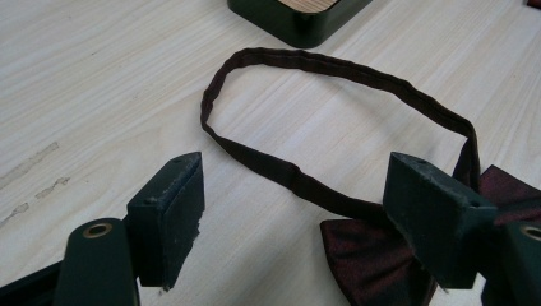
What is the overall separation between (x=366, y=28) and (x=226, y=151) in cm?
15.8

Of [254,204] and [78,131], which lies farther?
[78,131]

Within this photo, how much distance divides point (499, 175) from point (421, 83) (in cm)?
8.0

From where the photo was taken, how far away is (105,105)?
18.4 cm

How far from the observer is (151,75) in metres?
0.197

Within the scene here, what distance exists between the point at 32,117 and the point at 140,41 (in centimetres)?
9.1

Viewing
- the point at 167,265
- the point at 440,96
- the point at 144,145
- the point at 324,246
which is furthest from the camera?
the point at 440,96

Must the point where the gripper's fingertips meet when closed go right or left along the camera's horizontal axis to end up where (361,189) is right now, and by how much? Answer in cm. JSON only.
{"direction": "right", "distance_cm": 4.3}

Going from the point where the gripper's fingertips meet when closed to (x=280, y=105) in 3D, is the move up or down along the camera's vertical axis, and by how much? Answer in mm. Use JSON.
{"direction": "up", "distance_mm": 40}

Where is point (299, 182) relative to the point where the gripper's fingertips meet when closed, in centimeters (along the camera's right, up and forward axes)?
(0.6, -0.9, 4.2)

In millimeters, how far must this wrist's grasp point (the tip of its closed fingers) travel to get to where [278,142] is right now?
61

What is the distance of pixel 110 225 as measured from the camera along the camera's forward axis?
0.222ft

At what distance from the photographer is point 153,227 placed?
0.067 metres

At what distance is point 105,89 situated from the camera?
0.190m

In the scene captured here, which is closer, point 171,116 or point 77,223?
point 77,223

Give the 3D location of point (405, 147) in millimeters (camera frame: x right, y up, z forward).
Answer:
(84, 4, 173)

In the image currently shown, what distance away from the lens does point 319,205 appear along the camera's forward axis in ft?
0.503

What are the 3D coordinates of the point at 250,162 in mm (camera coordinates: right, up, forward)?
(-12, -5, 162)

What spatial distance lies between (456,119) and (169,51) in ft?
0.664

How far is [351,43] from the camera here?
217mm

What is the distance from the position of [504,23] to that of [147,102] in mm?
295

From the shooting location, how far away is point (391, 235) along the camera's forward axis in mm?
141

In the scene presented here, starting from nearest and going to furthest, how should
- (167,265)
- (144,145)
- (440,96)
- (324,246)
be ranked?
(167,265) → (324,246) → (144,145) → (440,96)

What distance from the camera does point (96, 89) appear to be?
7.48 inches

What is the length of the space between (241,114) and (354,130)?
0.074 metres

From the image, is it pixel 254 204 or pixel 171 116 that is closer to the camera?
pixel 254 204

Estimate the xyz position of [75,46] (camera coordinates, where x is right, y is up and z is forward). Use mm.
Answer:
(-149, 82, 210)
